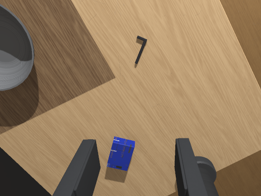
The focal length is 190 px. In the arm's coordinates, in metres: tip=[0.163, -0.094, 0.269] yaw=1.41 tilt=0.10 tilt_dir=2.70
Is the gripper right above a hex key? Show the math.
Hex key: at (141, 48)
Going straight down, the gripper lands at: (142, 59)
Gap right in the picture ≈ -0.002 m
Gap up in the picture ≈ 0.022 m
Picture right, in the arm's axes = (cos(yaw), sin(yaw)) = (cos(1.41), sin(1.41)) = (0.160, 0.987)
Picture up, in the arm's axes = (-sin(yaw), cos(yaw)) = (-0.987, 0.160)
Move = gap right · picture right + gap up · picture up = -0.002 · (0.160, 0.987) + 0.022 · (-0.987, 0.160) = (-0.022, 0.002) m
Target = tip + move = (0.163, -0.094) + (-0.022, 0.002) = (0.141, -0.092) m
Length of the move = √((-0.022)² + 0.002²) = 0.022 m
Lined up (within 0.02 m)? 0.022 ≥ 0.02, so no
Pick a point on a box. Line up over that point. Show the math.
Box: at (121, 153)
Going straight down, the gripper lands at: (142, 59)
Gap right in the picture ≈ -0.054 m
Gap up in the picture ≈ -0.205 m
Picture right, in the arm's axes = (cos(yaw), sin(yaw)) = (cos(1.41), sin(1.41)) = (0.160, 0.987)
Picture up, in the arm's axes = (-sin(yaw), cos(yaw)) = (-0.987, 0.160)
Move = gap right · picture right + gap up · picture up = -0.054 · (0.160, 0.987) + (-0.205) · (-0.987, 0.160) = (0.194, -0.086) m
Target = tip + move = (0.163, -0.094) + (0.194, -0.086) = (0.357, -0.180) m
Length of the move = √(0.194² + (-0.086)²) = 0.212 m
Lined up before moving (within 0.02 m)? 0.212 ≥ 0.02, so no
